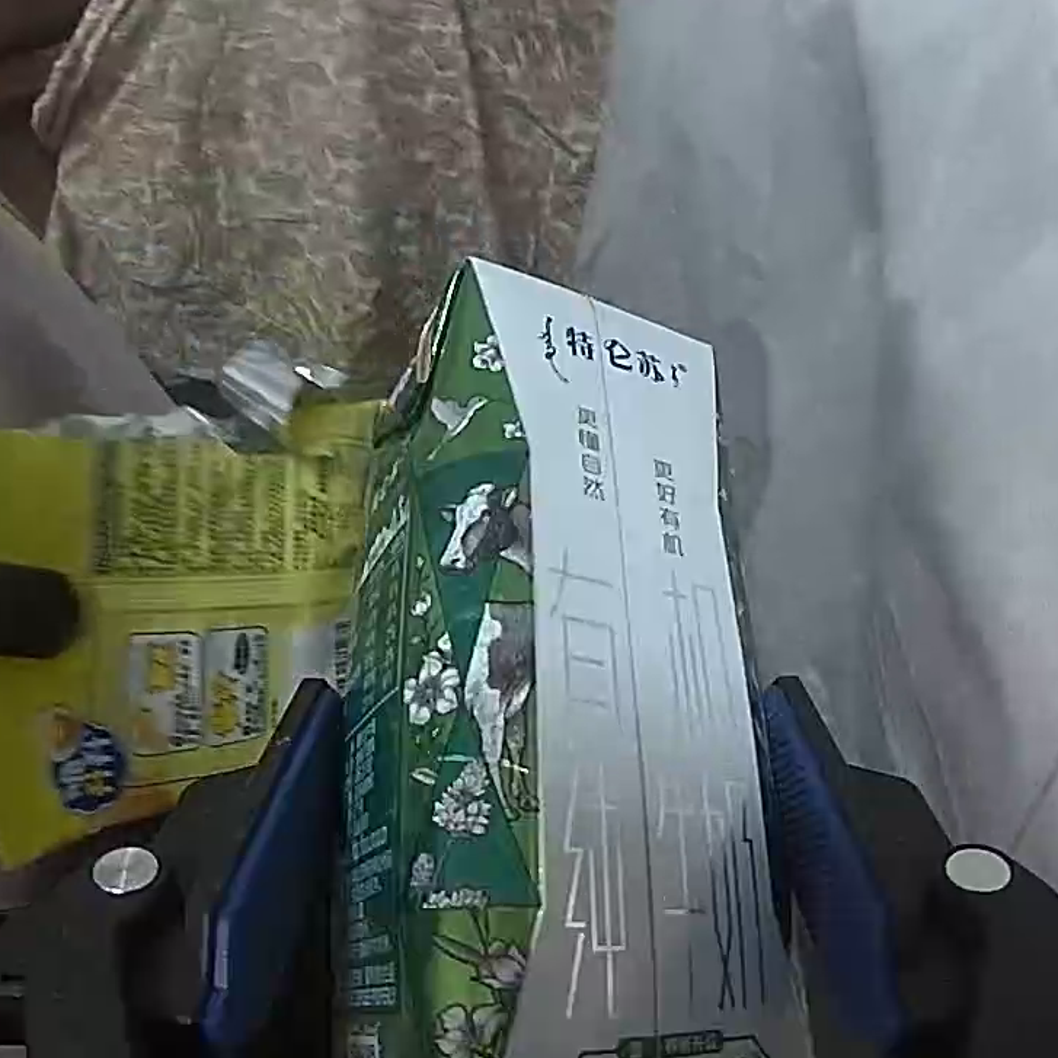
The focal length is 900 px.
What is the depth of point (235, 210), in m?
0.798
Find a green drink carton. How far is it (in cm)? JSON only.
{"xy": [568, 983], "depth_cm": 7.8}
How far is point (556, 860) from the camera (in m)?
0.085
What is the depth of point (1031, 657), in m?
0.192
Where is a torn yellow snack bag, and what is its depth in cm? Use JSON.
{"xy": [213, 562], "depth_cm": 19.7}
